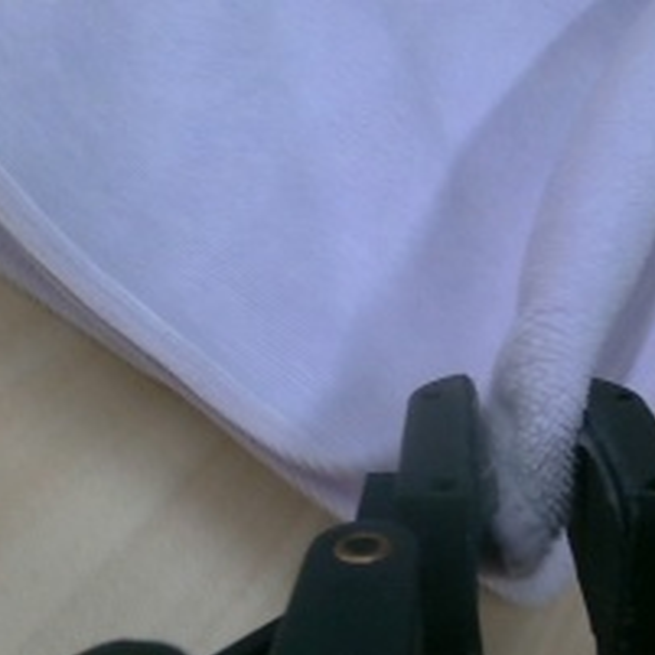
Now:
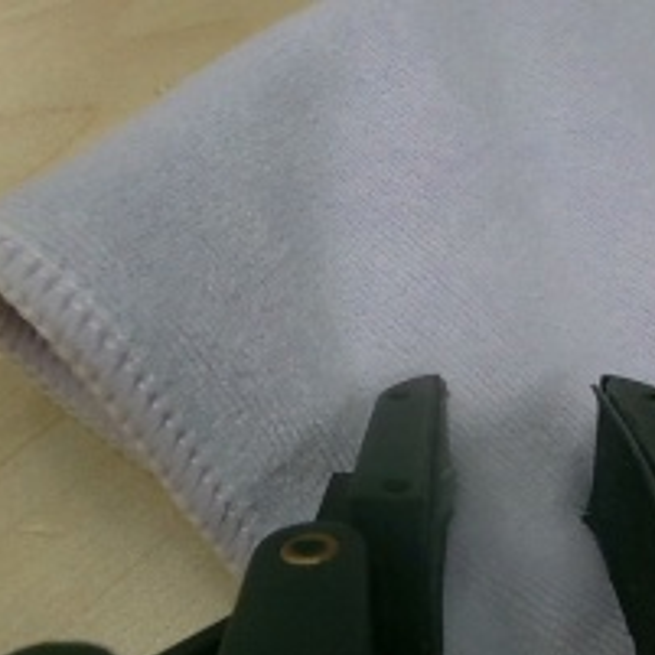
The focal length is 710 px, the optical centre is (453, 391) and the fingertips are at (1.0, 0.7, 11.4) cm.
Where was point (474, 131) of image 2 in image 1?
[249, 37]
